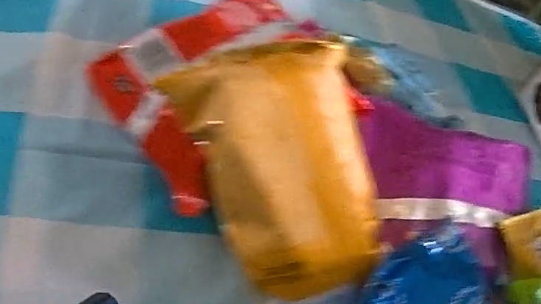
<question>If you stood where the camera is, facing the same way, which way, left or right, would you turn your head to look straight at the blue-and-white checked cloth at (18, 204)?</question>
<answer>Left</answer>
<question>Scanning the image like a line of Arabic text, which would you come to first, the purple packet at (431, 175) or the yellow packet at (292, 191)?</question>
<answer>The purple packet</answer>
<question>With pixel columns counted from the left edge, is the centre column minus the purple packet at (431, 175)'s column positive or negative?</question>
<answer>Negative</answer>
